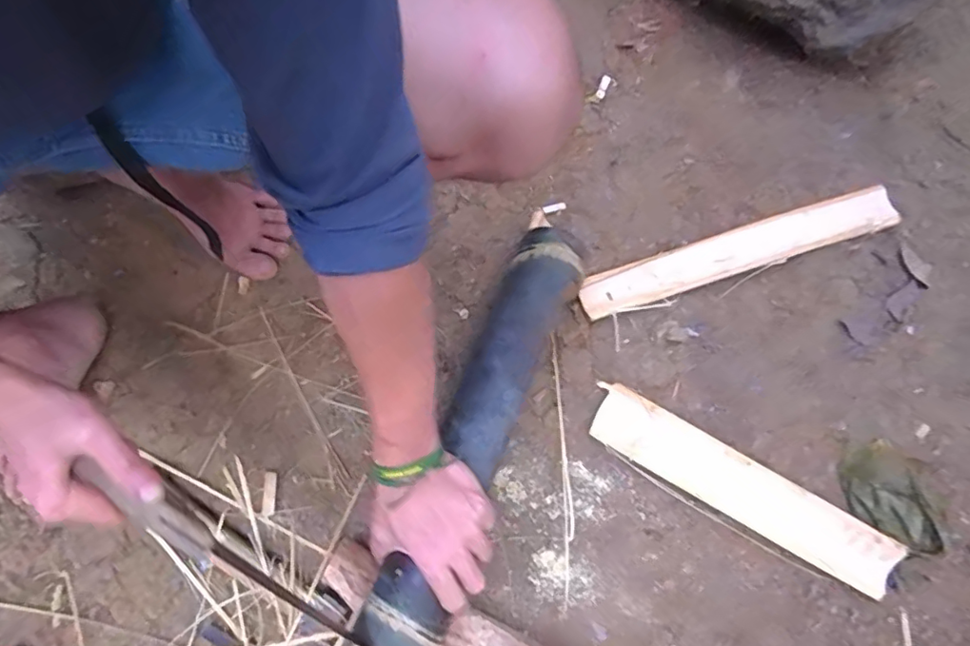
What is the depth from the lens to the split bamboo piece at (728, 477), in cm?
59.8
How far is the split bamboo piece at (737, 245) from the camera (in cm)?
65.9
